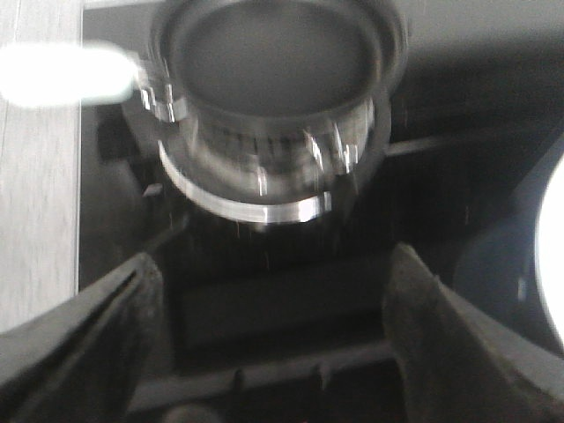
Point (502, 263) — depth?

29.7 centimetres

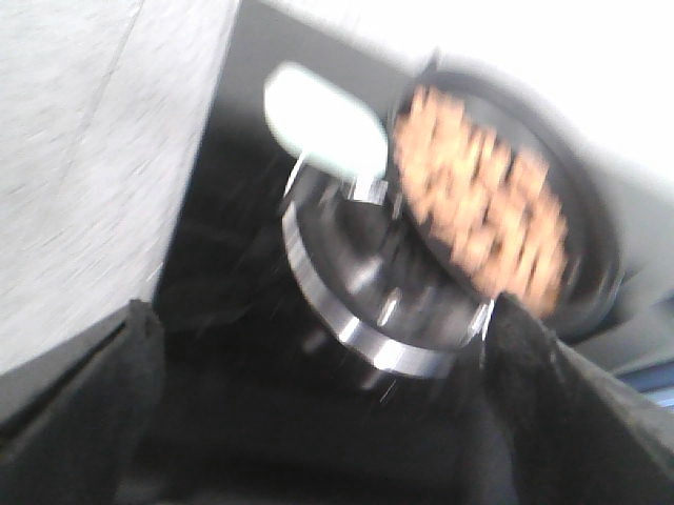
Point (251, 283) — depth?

29.2 centimetres

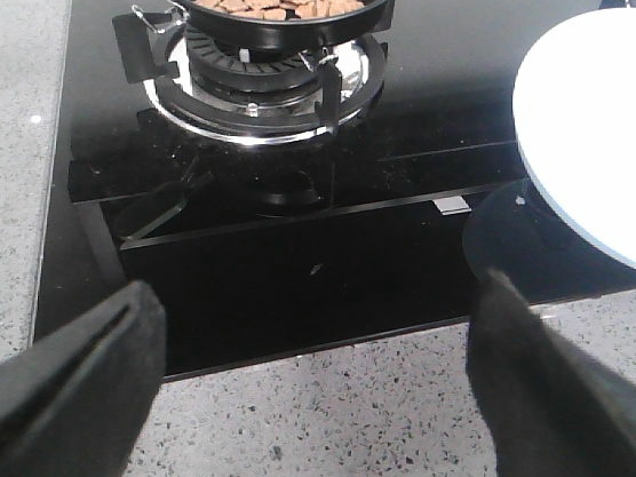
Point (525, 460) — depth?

9.1 centimetres

